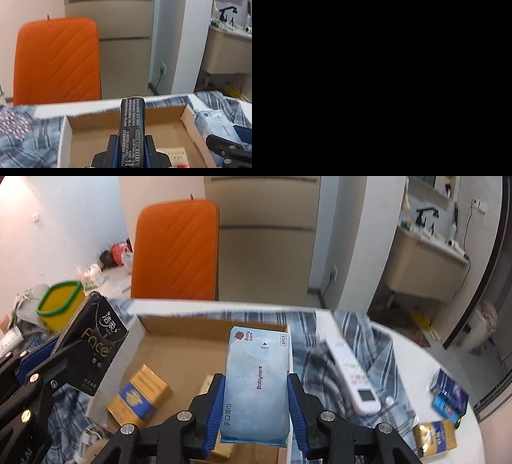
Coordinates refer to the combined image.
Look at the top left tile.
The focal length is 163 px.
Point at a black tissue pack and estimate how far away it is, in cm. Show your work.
Position in the image: (131, 130)
Edges: (118, 142), (143, 142)
Span in the image = 143 - 118 = 25 px
Physical span ≈ 1.7 cm
Depth = focal length * physical span / span in the image = 163 * 1.7 / 25 = 11.1 cm
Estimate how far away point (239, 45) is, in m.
1.159
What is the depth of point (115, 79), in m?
1.073
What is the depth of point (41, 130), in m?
0.292
